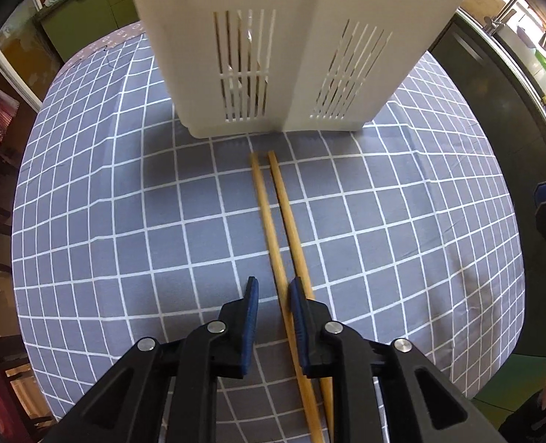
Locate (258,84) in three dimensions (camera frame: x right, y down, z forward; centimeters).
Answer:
(-0.8, -7.2, 10.4)

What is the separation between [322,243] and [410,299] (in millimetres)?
80

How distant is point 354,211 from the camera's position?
144 mm

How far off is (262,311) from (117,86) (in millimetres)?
243

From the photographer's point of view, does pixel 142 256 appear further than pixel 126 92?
No

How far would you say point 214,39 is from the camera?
0.07m

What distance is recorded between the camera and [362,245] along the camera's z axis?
0.14 metres

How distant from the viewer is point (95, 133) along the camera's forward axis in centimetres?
14.2

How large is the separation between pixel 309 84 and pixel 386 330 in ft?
0.53

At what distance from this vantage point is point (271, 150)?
149 mm

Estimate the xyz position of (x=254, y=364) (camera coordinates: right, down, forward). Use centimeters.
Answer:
(-1.1, 8.6, 11.7)

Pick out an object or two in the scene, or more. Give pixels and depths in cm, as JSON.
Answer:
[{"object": "white utensil holder", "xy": [298, 62], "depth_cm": 8.8}, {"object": "counter", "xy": [91, 216], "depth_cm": 12.7}]

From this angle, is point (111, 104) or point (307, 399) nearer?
point (307, 399)

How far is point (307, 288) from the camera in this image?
0.421 feet

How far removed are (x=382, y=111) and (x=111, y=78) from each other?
0.27m

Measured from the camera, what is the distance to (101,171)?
13.5 centimetres

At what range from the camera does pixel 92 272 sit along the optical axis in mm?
118
